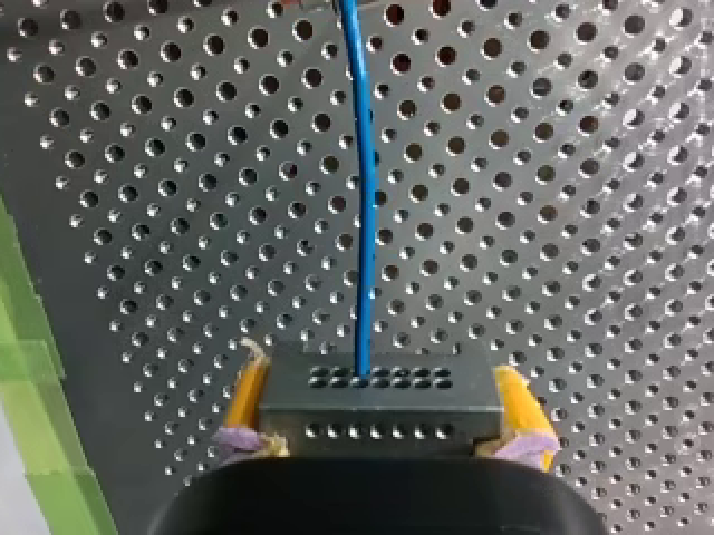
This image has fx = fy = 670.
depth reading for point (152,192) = 33.1 cm
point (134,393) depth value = 38.2 cm
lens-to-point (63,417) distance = 39.2 cm
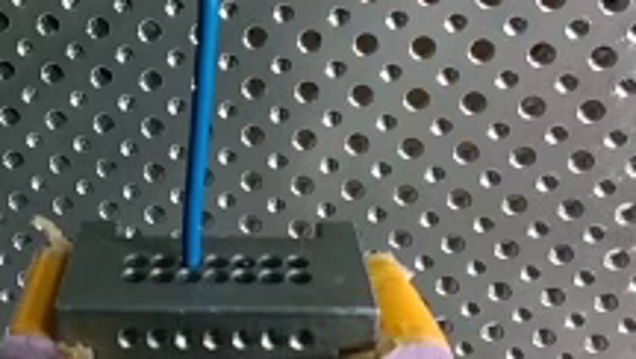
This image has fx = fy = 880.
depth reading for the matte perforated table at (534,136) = 33.6 cm
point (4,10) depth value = 32.5 cm
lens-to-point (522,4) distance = 31.3 cm
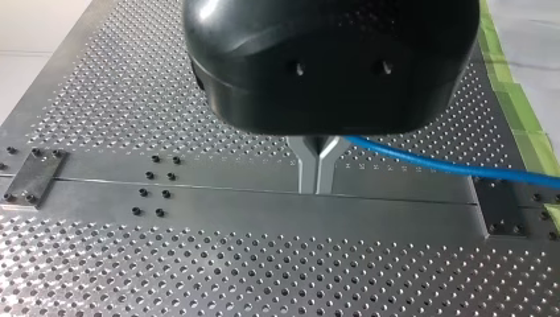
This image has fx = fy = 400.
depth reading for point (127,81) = 69.1 cm
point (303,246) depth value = 49.3 cm
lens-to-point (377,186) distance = 55.2 cm
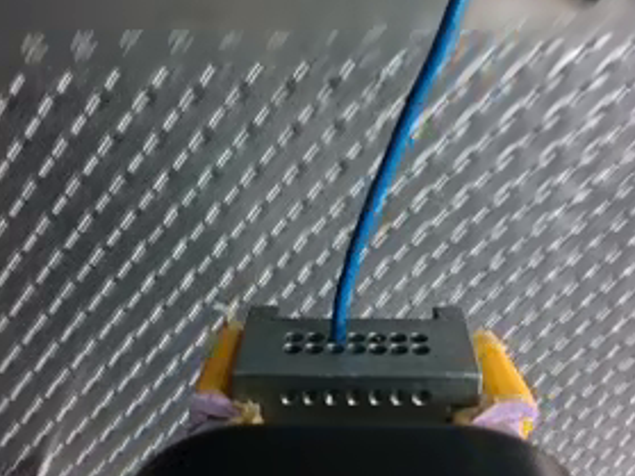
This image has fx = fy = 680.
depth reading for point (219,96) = 29.9 cm
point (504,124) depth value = 30.7 cm
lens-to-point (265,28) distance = 28.3 cm
